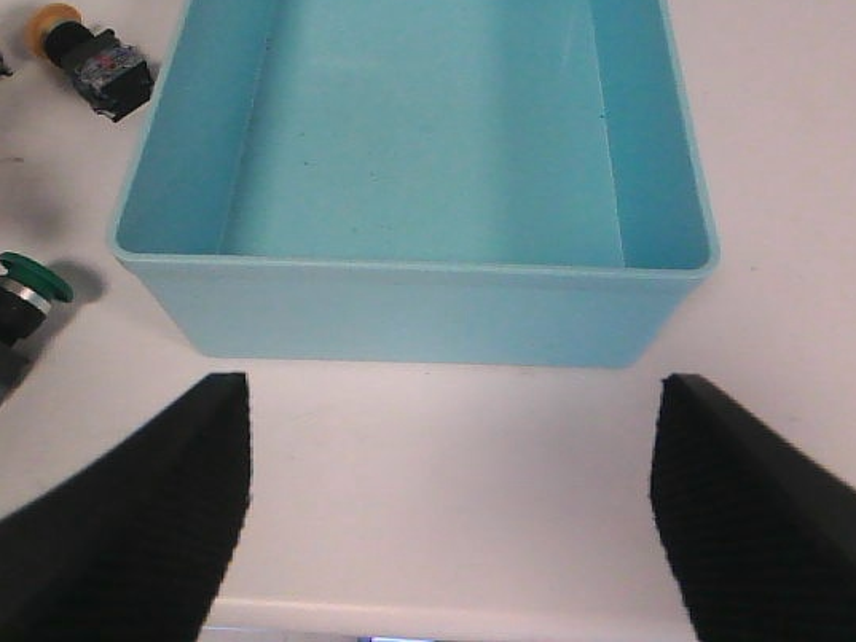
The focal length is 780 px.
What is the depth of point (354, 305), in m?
0.325
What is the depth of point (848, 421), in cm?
37.8
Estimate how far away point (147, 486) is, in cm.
8.1
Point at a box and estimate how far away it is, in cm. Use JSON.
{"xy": [416, 152], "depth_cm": 45.7}
